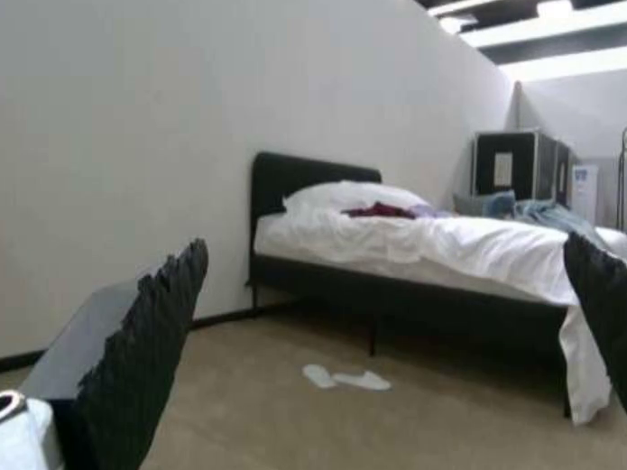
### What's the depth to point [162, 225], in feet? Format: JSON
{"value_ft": 8.2}

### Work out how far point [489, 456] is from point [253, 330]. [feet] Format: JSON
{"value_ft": 5.3}

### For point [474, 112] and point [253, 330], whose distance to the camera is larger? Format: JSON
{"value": "point [474, 112]"}

